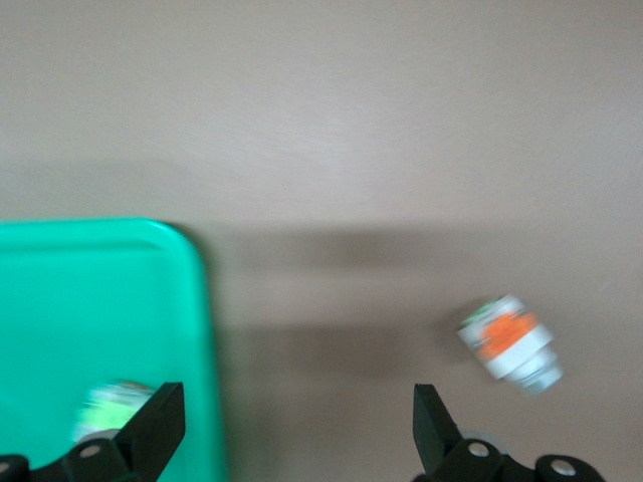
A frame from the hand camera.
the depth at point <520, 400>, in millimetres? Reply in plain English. Point <520, 400> has a depth from the camera of 291 millimetres.
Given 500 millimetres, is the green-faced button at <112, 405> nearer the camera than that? yes
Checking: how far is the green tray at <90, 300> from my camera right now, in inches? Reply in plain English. From the lens, the green tray at <90, 300> is about 11.2 inches away.
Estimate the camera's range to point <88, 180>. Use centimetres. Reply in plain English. The estimated depth of point <88, 180> from the camera is 27.2 centimetres.
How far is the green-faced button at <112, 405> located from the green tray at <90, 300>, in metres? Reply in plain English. In the real scene, the green-faced button at <112, 405> and the green tray at <90, 300> are separated by 0.076 metres, point to point.
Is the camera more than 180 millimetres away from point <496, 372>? yes
